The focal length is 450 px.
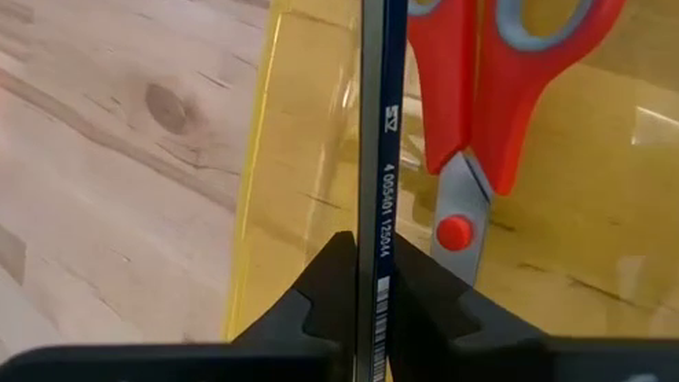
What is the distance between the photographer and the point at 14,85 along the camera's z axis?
239mm

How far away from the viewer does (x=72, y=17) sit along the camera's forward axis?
209 millimetres

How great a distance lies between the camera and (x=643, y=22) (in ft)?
0.37

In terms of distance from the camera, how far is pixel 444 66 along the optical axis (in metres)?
0.12

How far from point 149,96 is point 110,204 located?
6.1cm

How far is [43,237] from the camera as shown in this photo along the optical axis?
250 mm

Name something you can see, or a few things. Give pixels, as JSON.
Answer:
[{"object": "thin dark teal pen", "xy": [374, 91]}]

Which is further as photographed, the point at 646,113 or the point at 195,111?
the point at 195,111

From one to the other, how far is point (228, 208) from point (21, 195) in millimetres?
156

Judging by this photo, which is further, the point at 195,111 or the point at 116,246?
the point at 116,246

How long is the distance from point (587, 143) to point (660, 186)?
0.02 metres

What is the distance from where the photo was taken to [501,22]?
105 millimetres

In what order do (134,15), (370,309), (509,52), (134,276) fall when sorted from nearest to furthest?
1. (370,309)
2. (509,52)
3. (134,15)
4. (134,276)

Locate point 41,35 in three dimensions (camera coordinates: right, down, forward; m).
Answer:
(-0.155, -0.081, 0.222)

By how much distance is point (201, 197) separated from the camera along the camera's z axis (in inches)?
7.52

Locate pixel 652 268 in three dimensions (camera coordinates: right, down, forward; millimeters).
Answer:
(85, 21, 123)

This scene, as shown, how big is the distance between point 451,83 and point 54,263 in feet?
0.80

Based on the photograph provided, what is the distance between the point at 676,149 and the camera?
116 millimetres
